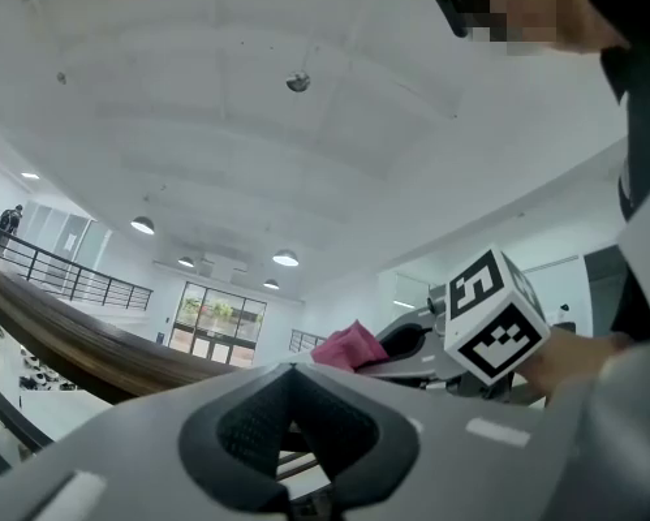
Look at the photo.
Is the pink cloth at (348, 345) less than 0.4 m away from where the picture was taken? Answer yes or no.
Yes
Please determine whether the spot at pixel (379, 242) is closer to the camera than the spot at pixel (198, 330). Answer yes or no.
Yes
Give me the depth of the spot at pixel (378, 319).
Approx. 2.84 m
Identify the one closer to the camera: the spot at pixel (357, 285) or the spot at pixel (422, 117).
The spot at pixel (422, 117)
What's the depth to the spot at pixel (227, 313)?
Approx. 5.97 m
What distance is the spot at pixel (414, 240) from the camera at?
Approx. 2.05 m
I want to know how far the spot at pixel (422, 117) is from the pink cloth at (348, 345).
Approx. 2.82 m
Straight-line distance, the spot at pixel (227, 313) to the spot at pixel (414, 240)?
Approx. 6.12 m
